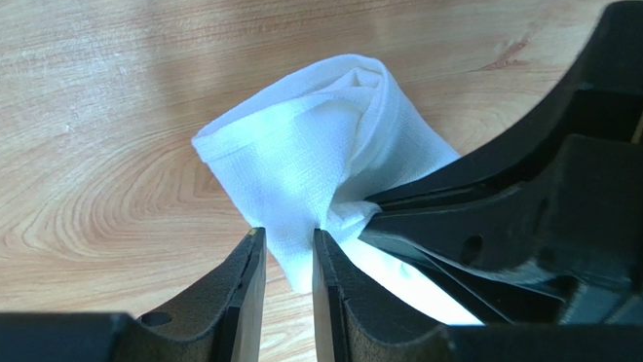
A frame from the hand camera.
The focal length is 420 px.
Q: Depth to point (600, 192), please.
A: Looks like 0.065 m.
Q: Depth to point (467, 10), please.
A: Looks like 0.176 m.
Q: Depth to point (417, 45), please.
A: Looks like 0.175 m.
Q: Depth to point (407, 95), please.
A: Looks like 0.183 m.
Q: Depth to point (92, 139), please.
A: Looks like 0.150 m.
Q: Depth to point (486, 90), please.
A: Looks like 0.194 m.
